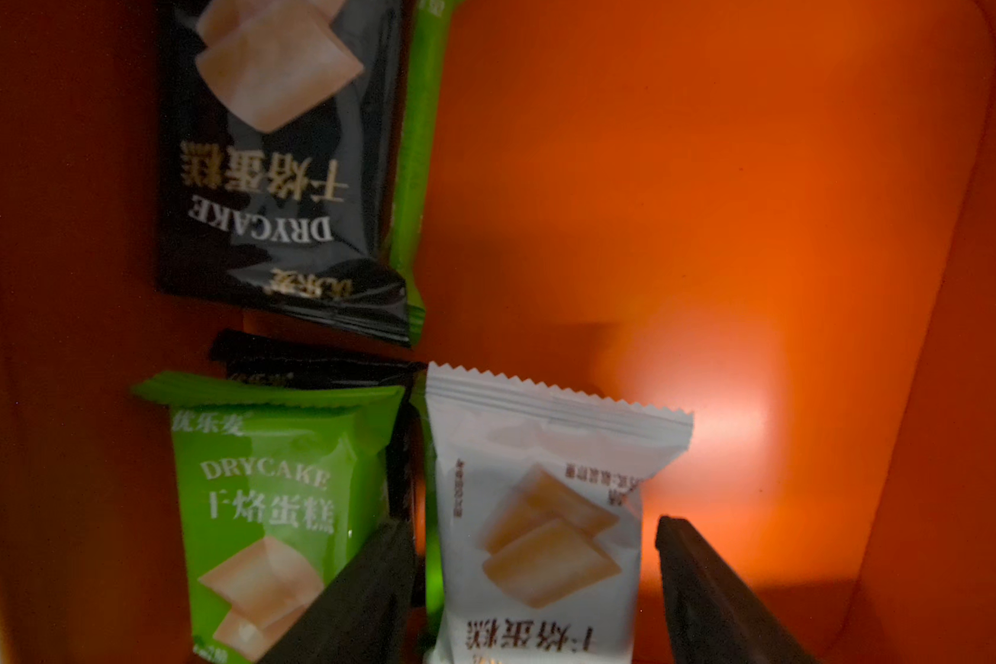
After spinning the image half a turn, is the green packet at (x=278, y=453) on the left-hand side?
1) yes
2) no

2

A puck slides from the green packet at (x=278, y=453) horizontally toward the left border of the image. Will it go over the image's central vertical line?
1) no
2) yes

1

